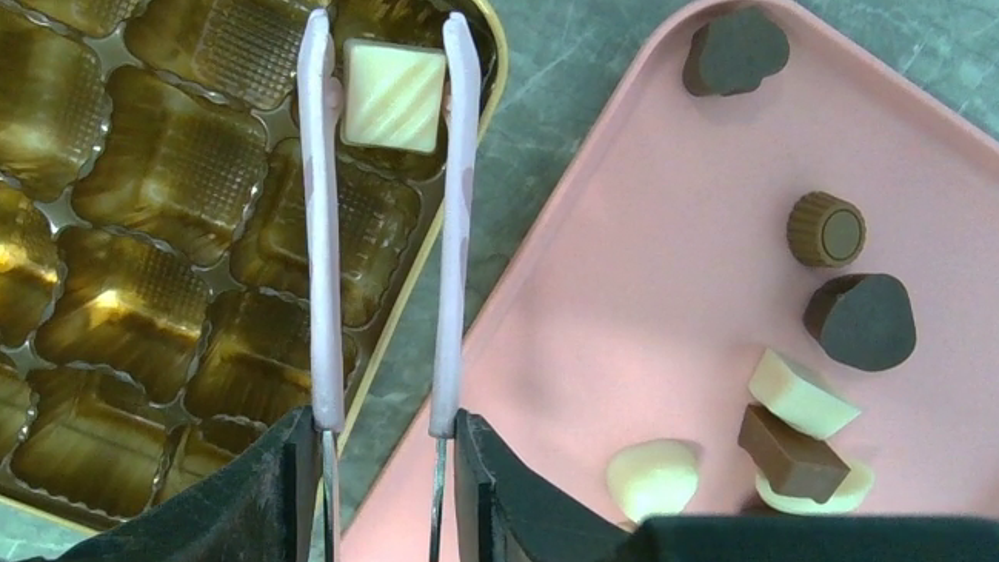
Would rotating the camera to the right push the gold tray at (30,267) further from the centre of view?

yes

For the gold tray at (30,267) to come late in a sideways sweep across the picture, which side should the sweep start on, right or left?

right

